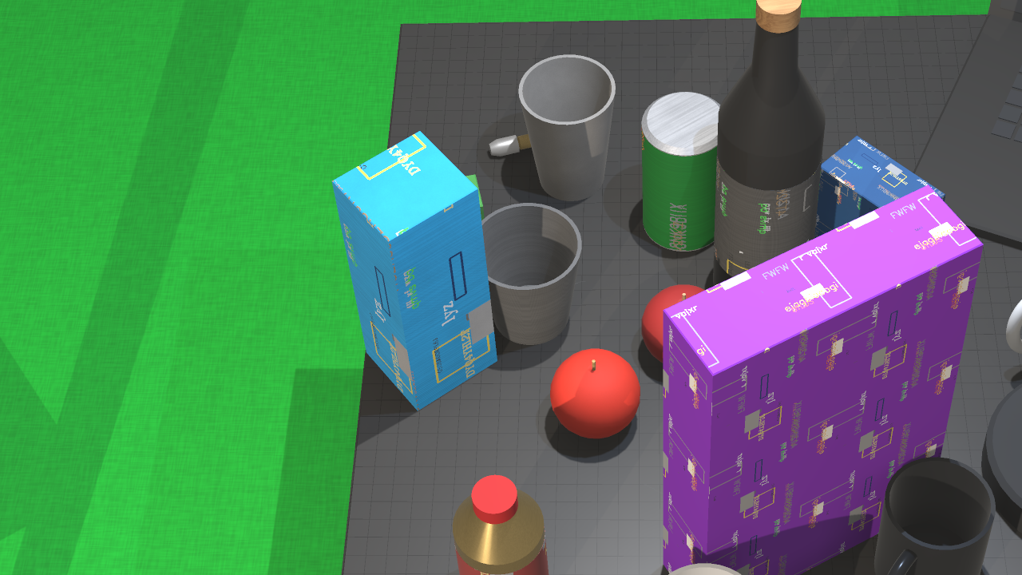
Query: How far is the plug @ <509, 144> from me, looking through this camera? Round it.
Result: 1.6 meters.
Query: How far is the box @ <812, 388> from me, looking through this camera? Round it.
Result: 1.2 meters.
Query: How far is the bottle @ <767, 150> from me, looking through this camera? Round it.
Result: 1.4 meters.
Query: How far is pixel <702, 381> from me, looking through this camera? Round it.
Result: 1.1 meters.
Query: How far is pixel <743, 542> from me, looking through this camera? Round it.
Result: 1.3 meters.
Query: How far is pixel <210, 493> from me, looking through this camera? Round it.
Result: 2.4 meters.
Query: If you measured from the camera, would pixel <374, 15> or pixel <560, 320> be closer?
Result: Pixel <560, 320>.
